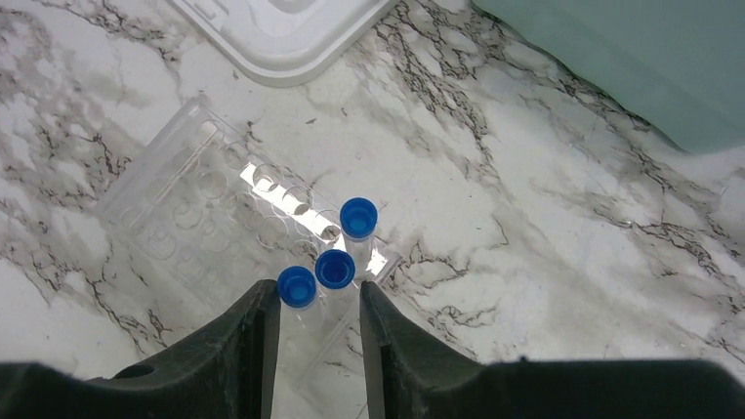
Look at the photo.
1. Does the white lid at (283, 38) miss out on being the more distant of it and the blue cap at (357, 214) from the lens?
no
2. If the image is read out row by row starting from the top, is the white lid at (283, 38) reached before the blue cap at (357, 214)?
yes
